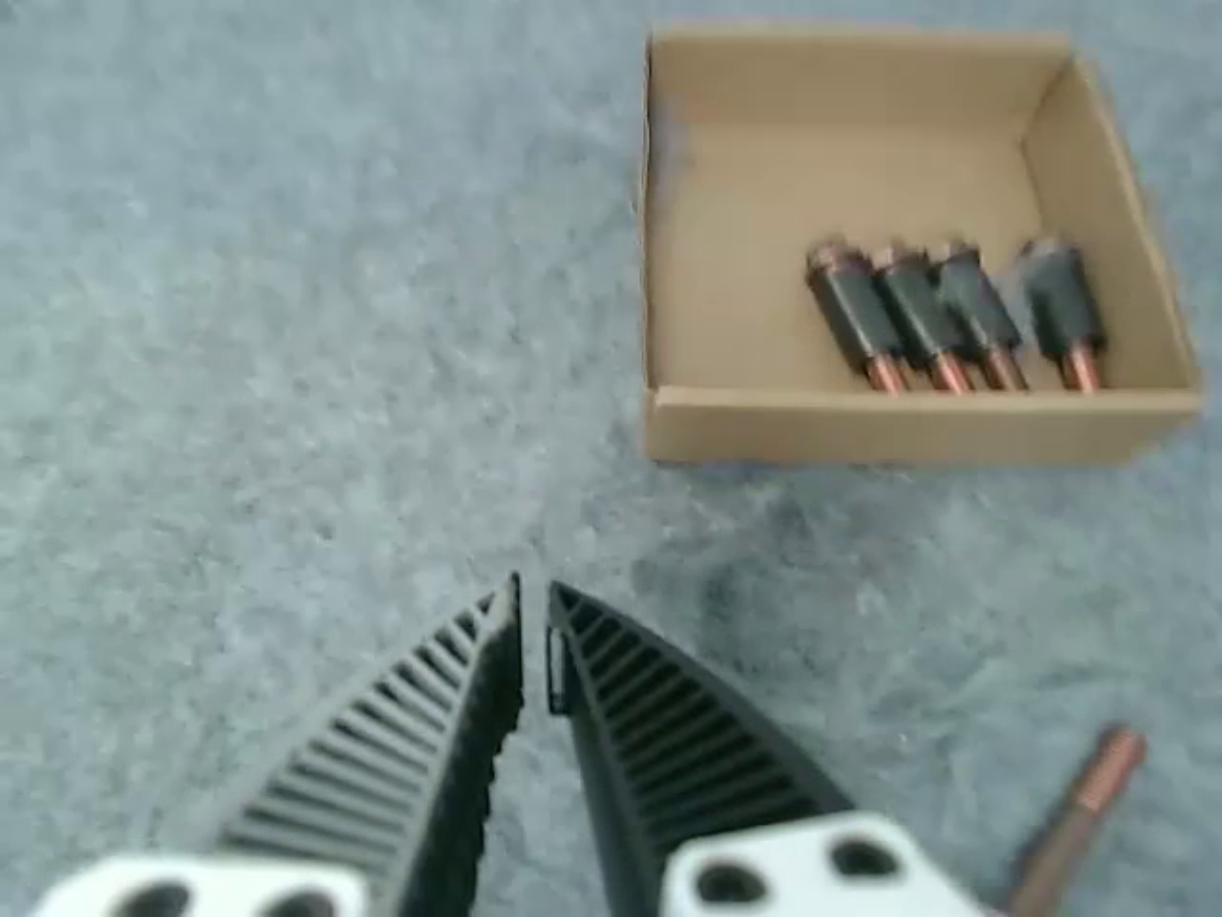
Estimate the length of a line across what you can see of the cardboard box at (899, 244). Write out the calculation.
Actual size: about 15.2 cm
Opposite edges: (642, 244), (1156, 244)
Apparent size = 1156 - 642 = 514 px
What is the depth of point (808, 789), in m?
0.085
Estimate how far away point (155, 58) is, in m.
0.313
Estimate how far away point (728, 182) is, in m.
0.302
